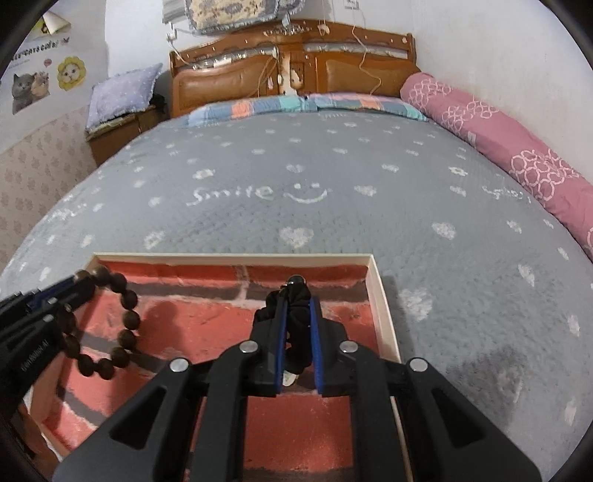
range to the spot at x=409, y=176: 40 cm
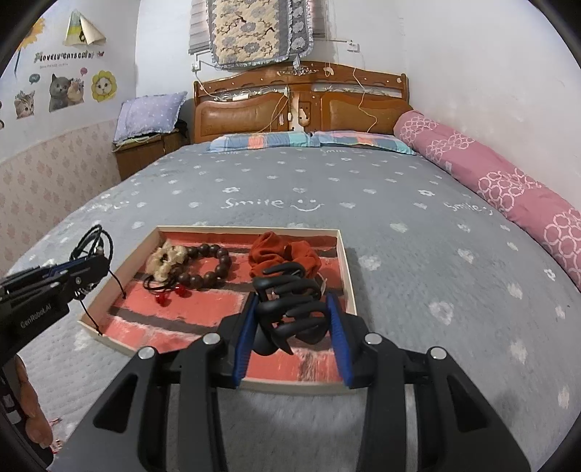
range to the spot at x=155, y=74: 140 cm
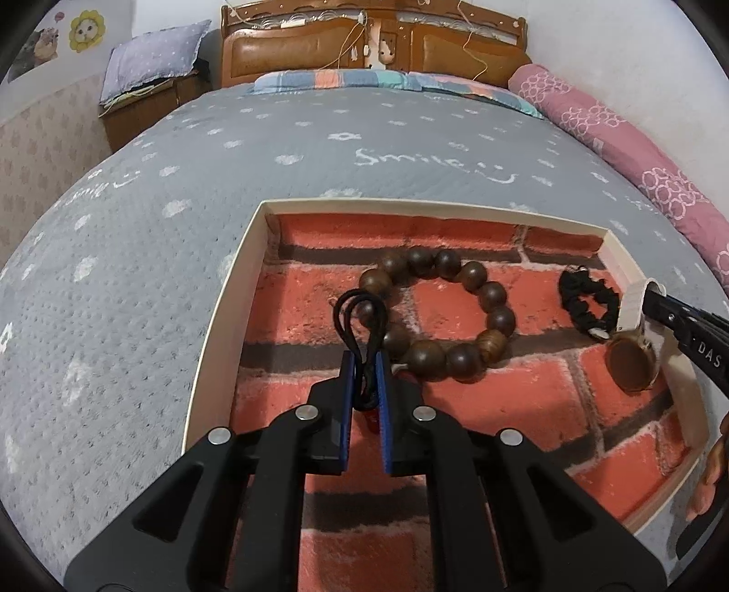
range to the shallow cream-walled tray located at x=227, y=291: 13 cm
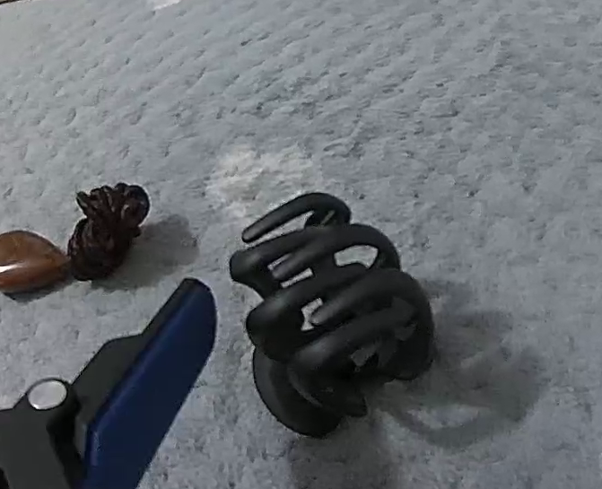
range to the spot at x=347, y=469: 13 cm
